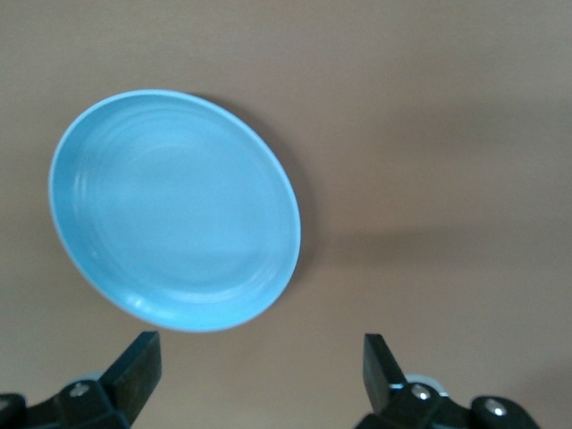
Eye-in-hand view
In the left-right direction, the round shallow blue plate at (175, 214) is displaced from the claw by 8.0 centimeters to the left.
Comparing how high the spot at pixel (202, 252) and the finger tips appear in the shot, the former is higher.
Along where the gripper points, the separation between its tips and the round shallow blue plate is 12.6 centimeters.
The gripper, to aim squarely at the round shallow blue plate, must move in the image up.
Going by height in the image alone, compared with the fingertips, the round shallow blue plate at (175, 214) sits higher.
